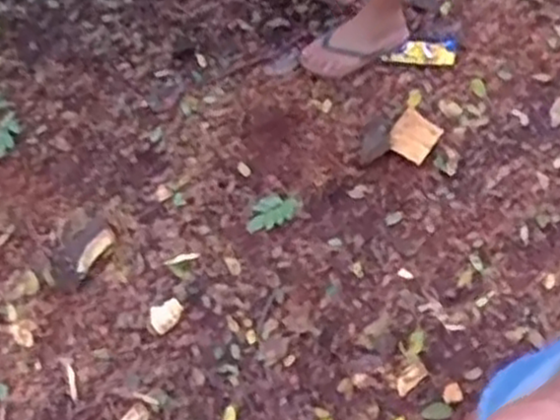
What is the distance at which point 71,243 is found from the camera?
60.25 inches

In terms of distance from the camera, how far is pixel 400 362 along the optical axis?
1.39 m

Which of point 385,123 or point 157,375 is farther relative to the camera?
point 385,123

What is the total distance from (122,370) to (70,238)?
292 mm

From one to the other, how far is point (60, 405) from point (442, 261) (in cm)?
73.5

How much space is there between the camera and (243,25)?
1755mm

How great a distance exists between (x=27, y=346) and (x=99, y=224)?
26.8 centimetres

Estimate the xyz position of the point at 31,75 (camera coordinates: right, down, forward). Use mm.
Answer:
(-536, -290, 1701)

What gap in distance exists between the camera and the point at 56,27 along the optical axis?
1.75 meters

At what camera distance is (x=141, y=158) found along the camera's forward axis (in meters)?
1.61

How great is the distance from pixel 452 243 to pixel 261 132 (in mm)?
446

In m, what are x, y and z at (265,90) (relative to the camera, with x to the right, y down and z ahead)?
(-0.030, -0.253, 1.664)

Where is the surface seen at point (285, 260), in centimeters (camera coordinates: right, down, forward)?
(1.0, 9.6, 149.7)

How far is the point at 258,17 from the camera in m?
1.75

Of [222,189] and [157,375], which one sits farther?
[222,189]

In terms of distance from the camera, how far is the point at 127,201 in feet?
5.15

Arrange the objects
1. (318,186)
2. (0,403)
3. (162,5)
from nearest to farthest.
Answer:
1. (0,403)
2. (318,186)
3. (162,5)

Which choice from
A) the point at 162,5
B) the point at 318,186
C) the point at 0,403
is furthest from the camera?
the point at 162,5

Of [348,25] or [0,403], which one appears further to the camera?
[348,25]

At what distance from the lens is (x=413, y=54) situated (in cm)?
166.7

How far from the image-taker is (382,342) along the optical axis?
4.628ft

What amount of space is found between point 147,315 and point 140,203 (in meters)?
0.24

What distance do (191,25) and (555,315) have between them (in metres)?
0.98
